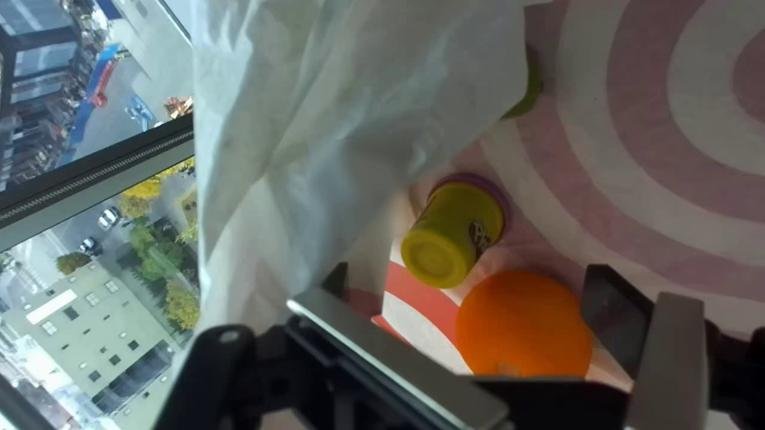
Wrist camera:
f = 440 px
need width of the yellow container located at 458,227
3.9 cm
Estimate, in the real 3D scene, the distance from the orange located at 524,338 to the yellow container located at 458,227.
6.9 cm
I need the length of the yellow container located at 458,227.
6.7 cm
How far away does the yellow container located at 458,227 sit from the point where this was shot?
22.4 cm
